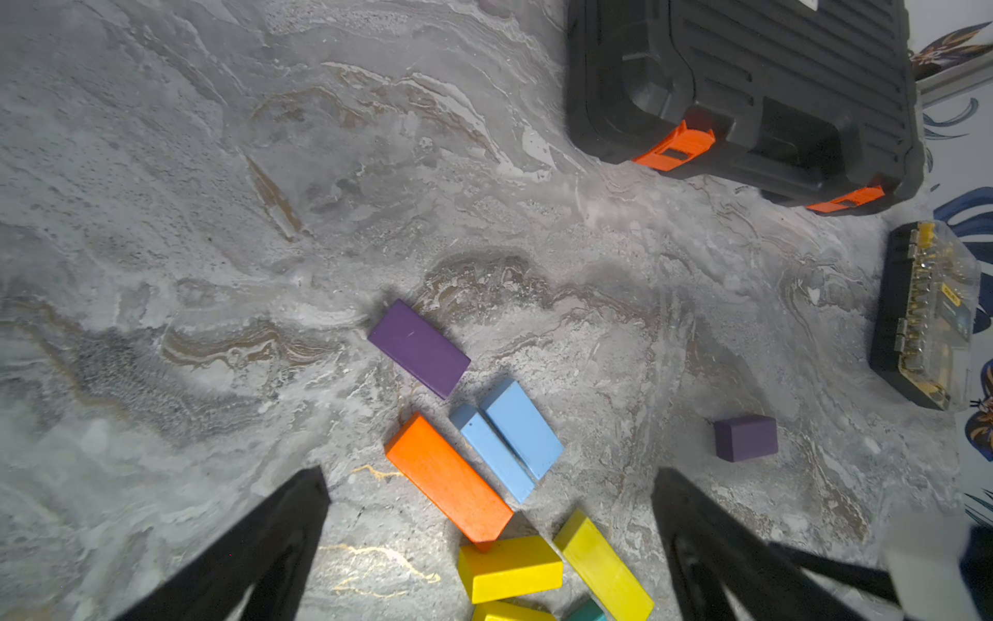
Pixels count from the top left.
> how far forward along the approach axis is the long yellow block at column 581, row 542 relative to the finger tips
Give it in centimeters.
8.0cm
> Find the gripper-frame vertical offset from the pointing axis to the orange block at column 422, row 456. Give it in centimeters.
8.6cm down
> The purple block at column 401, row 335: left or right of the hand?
Left
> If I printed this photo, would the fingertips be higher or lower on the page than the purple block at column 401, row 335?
Lower
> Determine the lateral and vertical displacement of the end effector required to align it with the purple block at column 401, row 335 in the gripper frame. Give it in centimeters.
5.3cm to the left, then 2.7cm down
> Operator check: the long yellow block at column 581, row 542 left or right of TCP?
Right
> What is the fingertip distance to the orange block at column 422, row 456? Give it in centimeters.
12.5cm
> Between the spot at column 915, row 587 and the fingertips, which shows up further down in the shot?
The spot at column 915, row 587
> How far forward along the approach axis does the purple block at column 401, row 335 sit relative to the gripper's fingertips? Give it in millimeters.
114mm
